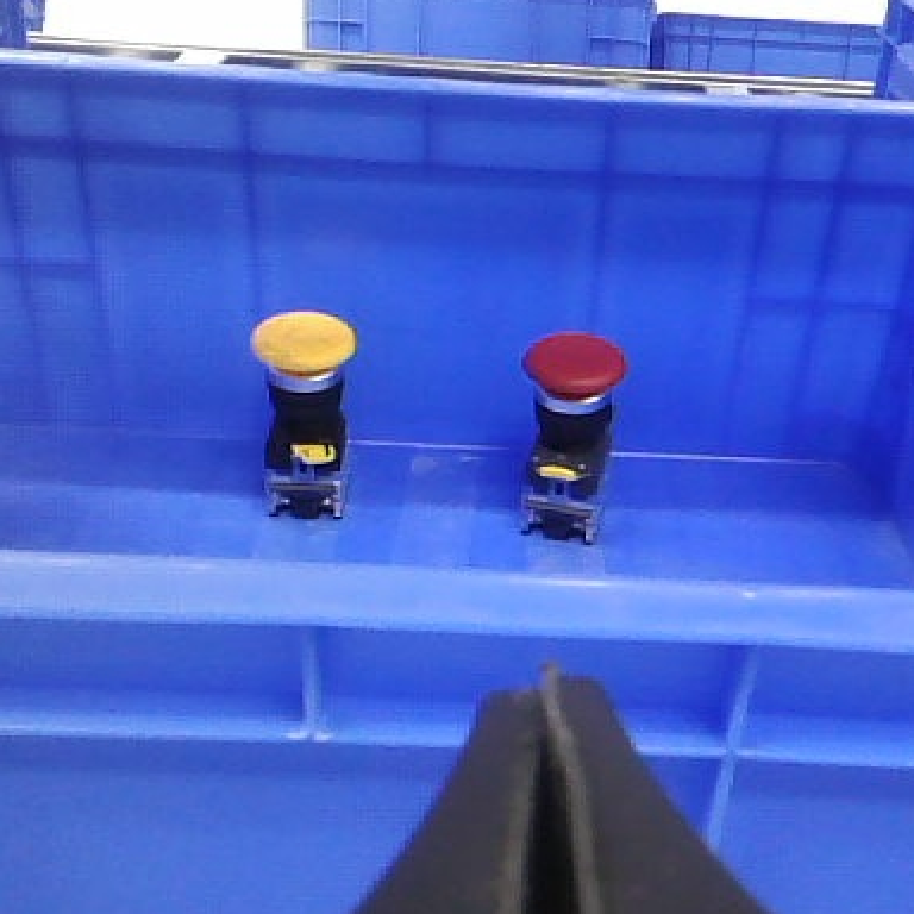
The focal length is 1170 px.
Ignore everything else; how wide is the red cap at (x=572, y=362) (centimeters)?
About 3.8 centimeters across.
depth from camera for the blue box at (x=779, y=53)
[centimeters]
The blue box at (x=779, y=53) sits about 160.5 centimeters away.
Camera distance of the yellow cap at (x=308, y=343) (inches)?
Close to 17.1 inches.
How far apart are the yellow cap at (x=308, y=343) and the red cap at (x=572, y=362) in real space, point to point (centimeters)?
That's roughly 9.8 centimeters.
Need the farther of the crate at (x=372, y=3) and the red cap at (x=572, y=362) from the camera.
That's the crate.
